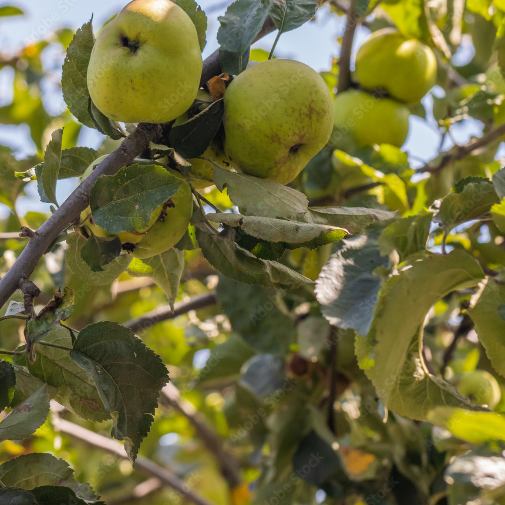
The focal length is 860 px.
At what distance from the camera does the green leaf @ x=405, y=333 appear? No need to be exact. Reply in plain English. It's roughly 53 centimeters from the lens.
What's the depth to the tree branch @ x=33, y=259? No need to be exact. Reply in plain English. Maybe 44 centimeters.
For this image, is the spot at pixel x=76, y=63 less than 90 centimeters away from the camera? Yes
